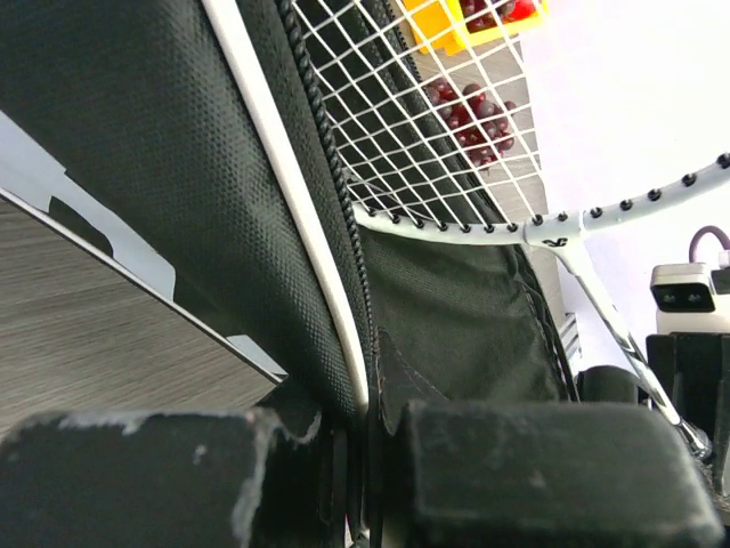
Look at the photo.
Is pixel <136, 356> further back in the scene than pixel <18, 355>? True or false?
true
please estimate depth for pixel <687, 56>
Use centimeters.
68.7 cm
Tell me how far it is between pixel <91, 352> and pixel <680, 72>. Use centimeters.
86.6 cm
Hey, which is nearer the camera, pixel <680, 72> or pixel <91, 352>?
pixel <91, 352>
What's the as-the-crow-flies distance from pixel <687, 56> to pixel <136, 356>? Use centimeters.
85.7 cm
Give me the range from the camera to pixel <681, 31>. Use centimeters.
68.4 cm
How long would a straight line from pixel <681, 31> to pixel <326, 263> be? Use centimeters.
86.6 cm
